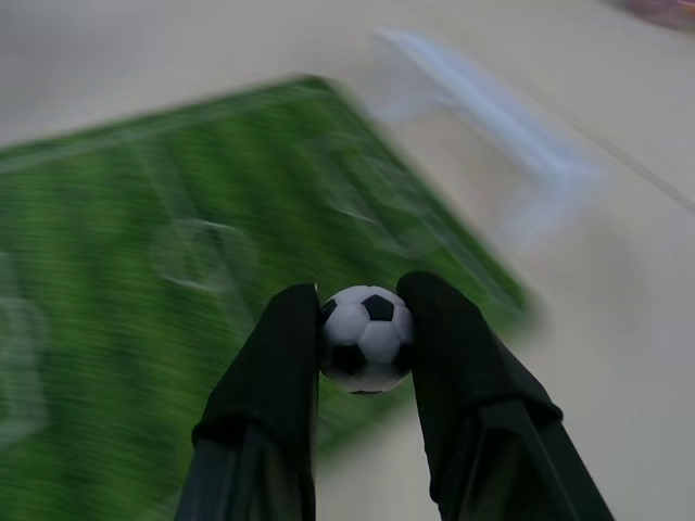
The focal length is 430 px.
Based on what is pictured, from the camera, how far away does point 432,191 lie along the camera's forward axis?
222 millimetres

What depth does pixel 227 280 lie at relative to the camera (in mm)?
179

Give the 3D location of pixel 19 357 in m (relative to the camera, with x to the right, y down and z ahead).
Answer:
(-0.116, 0.035, 0.152)

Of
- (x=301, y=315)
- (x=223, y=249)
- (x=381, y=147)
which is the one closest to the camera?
(x=301, y=315)

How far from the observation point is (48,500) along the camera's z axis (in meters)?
0.13

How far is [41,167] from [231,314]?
0.426 feet

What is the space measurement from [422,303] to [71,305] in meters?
0.15

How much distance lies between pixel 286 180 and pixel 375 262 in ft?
0.21

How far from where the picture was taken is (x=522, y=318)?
18.1 centimetres

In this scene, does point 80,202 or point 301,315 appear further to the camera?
point 80,202

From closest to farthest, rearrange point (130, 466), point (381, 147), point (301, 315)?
point (301, 315) → point (130, 466) → point (381, 147)

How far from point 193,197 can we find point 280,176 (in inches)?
1.74

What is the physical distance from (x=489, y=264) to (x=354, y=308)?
0.13 metres

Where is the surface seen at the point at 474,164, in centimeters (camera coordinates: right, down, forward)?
(7.3, -5.3, 23.7)

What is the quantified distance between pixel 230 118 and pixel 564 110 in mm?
218

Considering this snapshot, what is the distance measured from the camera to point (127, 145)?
0.22 meters

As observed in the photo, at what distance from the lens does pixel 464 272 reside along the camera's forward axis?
19.3 centimetres

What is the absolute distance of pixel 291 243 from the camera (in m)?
0.20

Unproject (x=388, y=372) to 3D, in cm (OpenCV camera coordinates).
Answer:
(0.9, 2.2, 8.2)

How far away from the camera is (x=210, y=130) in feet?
0.78

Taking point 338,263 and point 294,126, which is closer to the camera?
point 338,263

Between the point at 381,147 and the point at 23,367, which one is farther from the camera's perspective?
the point at 381,147

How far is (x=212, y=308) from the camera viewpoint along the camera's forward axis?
0.17m
